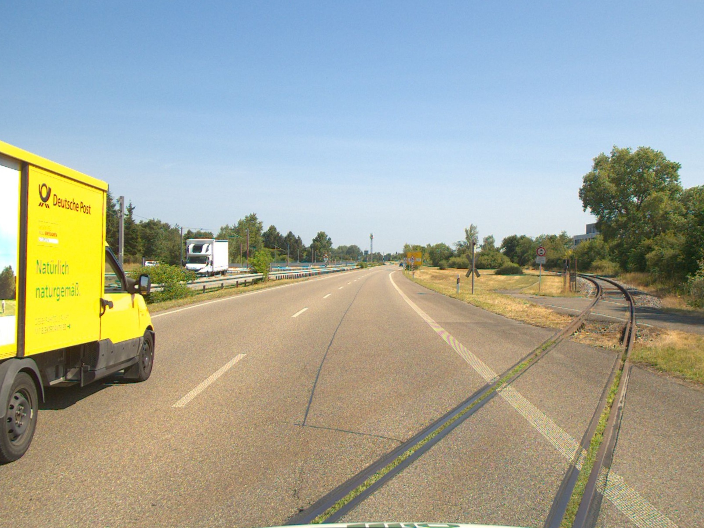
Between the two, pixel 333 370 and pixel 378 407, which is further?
pixel 333 370

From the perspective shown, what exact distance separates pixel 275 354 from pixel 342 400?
3.65 meters

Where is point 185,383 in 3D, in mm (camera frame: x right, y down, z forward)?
(-1928, 1323, 8295)

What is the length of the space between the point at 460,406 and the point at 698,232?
47184mm

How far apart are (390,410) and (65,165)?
11.9 ft

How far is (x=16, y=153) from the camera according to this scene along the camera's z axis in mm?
5115

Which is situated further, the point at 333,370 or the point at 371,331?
the point at 371,331

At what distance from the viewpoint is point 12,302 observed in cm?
518

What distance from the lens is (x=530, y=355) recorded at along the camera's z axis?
429 inches

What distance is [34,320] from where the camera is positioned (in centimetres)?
543

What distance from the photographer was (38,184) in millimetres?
5560

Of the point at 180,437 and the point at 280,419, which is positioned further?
the point at 280,419

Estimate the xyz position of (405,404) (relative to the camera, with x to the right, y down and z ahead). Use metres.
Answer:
(0.54, 1.37, 7.25)

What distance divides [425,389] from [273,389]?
1.74m

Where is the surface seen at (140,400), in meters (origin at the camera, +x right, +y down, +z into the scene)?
(-2.20, 1.35, 7.43)

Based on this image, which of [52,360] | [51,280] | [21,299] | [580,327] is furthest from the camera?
[580,327]

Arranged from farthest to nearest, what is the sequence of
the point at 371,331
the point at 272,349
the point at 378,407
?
the point at 371,331 > the point at 272,349 > the point at 378,407

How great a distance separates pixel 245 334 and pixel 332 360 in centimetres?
372

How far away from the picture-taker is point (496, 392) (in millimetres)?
7958

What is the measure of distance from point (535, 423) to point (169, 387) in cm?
408

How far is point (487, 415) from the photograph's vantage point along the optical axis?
6.82 m

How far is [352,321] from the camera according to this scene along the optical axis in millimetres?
16429

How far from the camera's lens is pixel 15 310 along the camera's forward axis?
204 inches
